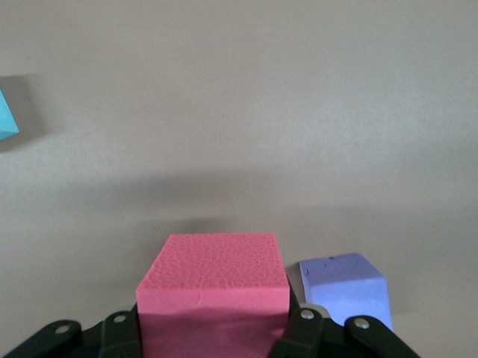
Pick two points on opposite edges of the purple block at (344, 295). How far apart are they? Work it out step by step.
True size ≈ 6.4 cm
Opposite edges: (306, 301), (387, 289)
Size in the image = sqrt((387 - 306)^2 + (301 - 289)^2) = 82 px
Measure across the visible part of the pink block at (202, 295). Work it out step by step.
True size ≈ 5.9 cm
Opposite edges: (137, 295), (288, 295)
Size in the image = 288 - 137 = 151 px
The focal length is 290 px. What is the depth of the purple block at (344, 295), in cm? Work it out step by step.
Distance from the camera = focal length * true size / size in the image = 290 * 6.4 / 82 = 22.6 cm
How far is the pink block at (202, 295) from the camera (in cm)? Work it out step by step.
Distance from the camera = focal length * true size / size in the image = 290 * 5.9 / 151 = 11.3 cm
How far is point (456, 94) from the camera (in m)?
0.264
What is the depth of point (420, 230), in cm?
27.6
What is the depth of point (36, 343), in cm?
9.6
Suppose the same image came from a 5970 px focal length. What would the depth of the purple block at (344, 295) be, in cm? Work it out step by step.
Distance from the camera = focal length * true size / size in the image = 5970 * 6.4 / 82 = 466.0 cm
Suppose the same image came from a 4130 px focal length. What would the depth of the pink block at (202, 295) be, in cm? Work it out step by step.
Distance from the camera = focal length * true size / size in the image = 4130 * 5.9 / 151 = 161.4 cm
